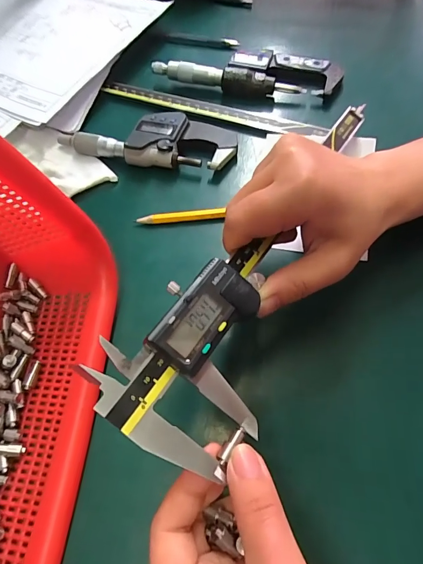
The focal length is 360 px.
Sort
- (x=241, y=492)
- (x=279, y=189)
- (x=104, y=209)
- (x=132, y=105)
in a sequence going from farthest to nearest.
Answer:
(x=132, y=105) > (x=104, y=209) > (x=279, y=189) > (x=241, y=492)

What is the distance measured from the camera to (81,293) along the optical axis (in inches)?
10.13

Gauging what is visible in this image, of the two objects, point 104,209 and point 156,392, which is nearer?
point 156,392

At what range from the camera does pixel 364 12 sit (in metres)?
0.405

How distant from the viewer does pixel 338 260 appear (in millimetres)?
198

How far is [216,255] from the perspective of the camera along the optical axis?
11.55 inches

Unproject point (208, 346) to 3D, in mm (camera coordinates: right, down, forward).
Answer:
(-1, 30, 171)

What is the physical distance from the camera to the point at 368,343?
0.263 m

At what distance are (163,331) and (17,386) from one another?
0.437 feet

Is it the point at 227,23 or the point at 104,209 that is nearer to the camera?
the point at 104,209

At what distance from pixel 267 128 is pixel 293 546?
311mm

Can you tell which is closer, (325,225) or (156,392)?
(156,392)

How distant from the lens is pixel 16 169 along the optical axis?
199 millimetres

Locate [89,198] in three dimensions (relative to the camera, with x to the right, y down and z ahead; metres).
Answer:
(-0.107, -0.072, 0.316)

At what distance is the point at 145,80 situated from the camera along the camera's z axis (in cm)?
38.1

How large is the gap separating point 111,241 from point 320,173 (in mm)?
177

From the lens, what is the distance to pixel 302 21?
40.4 centimetres

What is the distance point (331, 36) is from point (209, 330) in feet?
1.201

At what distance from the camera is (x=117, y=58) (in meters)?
0.366

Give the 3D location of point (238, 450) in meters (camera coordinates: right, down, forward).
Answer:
(0.012, 0.077, 0.165)

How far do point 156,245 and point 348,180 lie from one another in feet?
0.503

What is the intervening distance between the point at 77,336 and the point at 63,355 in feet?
0.051

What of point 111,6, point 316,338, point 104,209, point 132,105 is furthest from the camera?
point 111,6
